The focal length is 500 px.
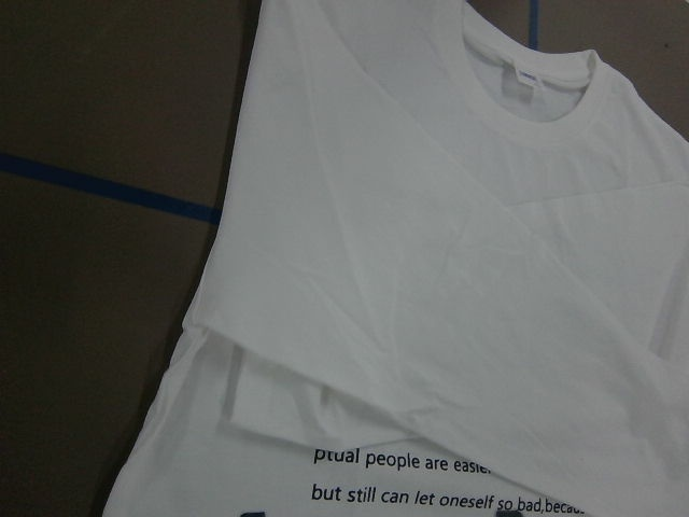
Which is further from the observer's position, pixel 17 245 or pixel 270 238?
pixel 270 238

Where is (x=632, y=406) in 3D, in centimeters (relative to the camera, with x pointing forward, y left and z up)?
(40.5, -23.3, -11.8)

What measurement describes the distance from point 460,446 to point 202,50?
12.19 inches

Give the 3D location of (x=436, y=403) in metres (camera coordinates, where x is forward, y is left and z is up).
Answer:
(0.337, -0.062, -0.095)

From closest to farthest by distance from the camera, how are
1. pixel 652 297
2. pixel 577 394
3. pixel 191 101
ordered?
pixel 191 101 → pixel 577 394 → pixel 652 297

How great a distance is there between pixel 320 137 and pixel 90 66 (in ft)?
0.470

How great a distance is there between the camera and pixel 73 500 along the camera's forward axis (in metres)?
0.247

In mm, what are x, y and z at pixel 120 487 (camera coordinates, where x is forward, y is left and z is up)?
(254, 114, -115)

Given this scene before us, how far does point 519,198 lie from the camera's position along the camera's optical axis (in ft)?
1.329

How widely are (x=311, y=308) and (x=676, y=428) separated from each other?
1.107 ft

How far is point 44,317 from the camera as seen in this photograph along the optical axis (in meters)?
0.256

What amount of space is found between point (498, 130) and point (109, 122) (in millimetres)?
291

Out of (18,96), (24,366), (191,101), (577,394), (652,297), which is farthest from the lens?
(652,297)

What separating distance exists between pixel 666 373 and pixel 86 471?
17.30 inches

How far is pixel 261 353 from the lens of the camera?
296mm

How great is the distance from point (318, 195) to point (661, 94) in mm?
415

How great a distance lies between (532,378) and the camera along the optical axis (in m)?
0.372

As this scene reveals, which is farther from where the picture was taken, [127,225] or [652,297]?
[652,297]

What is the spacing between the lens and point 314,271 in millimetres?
320

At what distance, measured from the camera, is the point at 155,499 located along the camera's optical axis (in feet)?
0.852

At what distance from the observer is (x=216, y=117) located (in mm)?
315

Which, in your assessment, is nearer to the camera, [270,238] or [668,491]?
[270,238]

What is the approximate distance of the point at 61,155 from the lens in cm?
27.4
